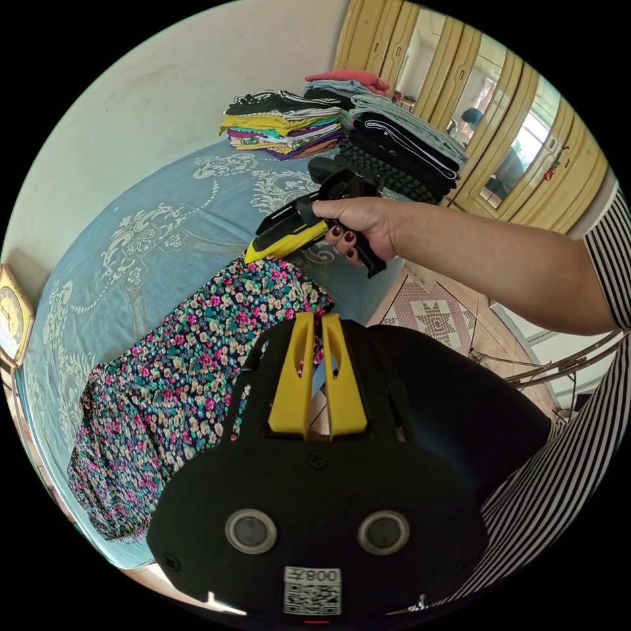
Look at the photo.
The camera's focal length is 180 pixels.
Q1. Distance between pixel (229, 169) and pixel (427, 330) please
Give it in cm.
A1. 139.2

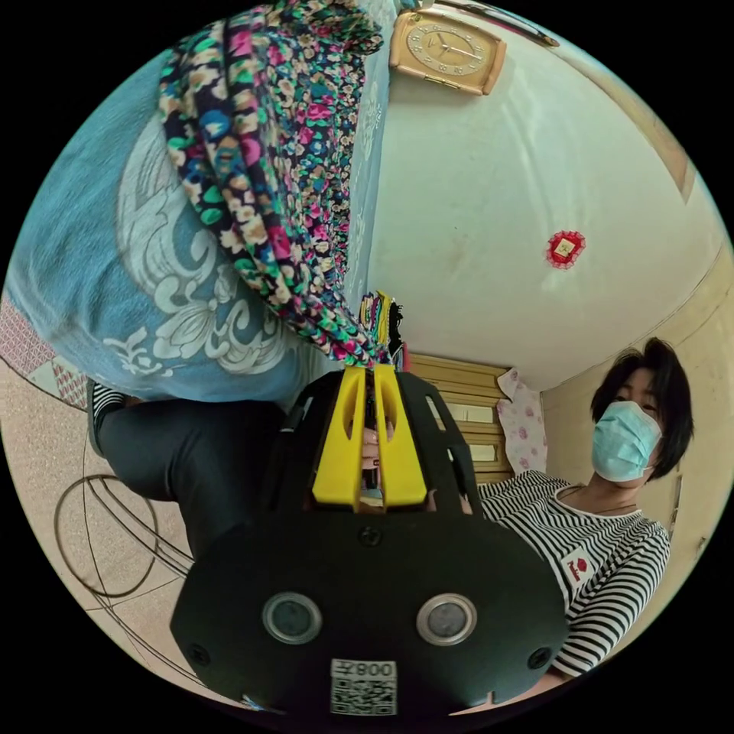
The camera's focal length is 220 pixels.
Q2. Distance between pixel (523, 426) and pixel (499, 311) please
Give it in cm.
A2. 152.8

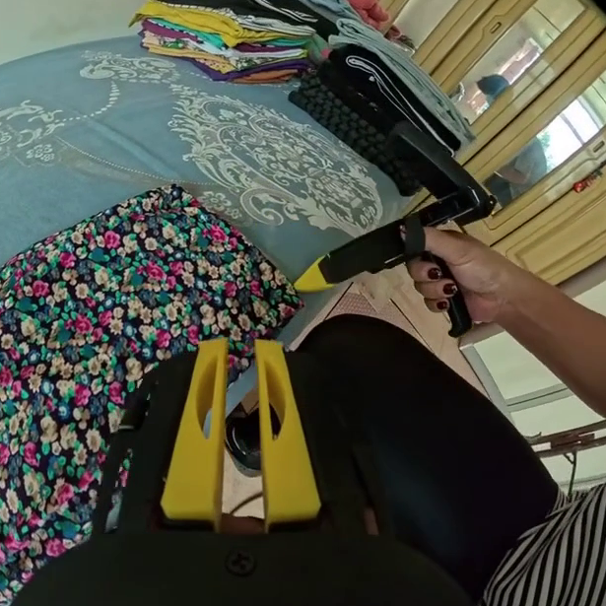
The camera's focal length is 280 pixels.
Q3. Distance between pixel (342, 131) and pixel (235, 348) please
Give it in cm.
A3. 71.9

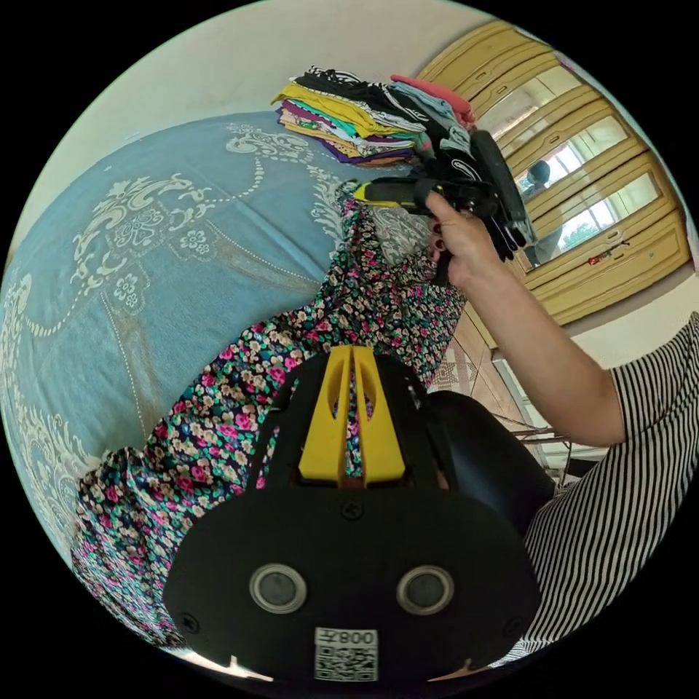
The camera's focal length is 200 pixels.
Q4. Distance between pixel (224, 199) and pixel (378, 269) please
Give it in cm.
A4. 34.2

